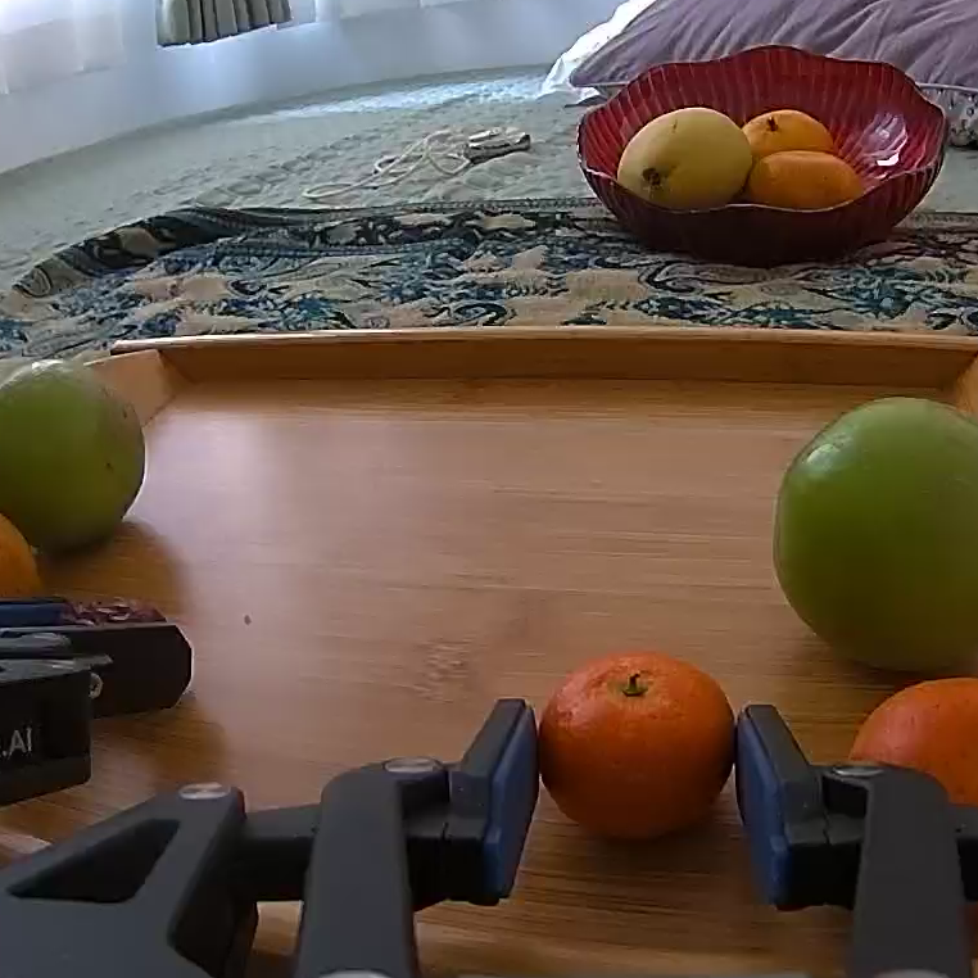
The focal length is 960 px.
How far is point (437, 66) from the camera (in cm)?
165.2
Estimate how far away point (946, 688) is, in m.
0.150
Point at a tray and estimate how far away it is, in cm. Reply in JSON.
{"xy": [457, 508], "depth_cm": 27.4}
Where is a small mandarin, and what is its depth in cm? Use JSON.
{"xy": [637, 746], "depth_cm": 13.5}
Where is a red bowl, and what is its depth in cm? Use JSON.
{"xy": [765, 213], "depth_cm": 46.9}
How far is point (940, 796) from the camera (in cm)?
8.9
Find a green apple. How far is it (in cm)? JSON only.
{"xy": [909, 534], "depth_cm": 18.0}
